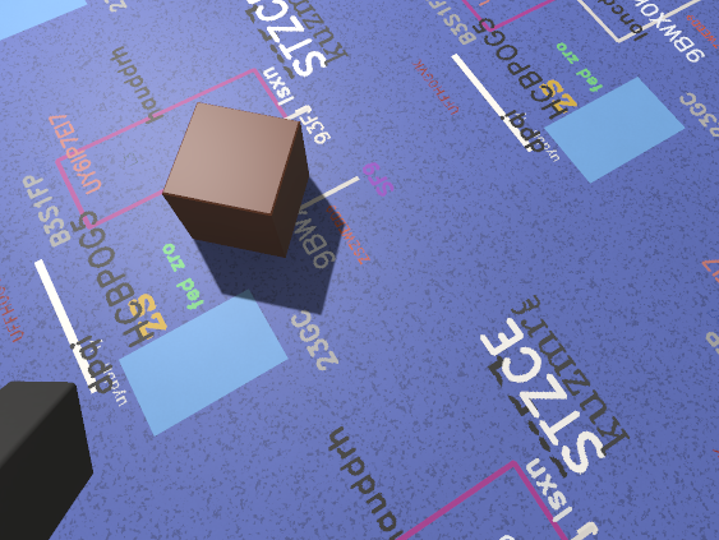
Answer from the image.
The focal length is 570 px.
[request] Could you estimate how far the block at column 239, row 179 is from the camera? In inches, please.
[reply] 6.6 inches
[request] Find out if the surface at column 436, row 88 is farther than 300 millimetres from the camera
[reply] No
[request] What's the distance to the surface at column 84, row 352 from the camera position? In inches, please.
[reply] 7.2 inches
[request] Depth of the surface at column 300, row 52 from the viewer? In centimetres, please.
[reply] 22.7 centimetres
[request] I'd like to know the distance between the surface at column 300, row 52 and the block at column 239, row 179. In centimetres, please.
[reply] 8.4 centimetres
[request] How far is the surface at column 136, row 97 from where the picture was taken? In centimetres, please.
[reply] 21.9 centimetres
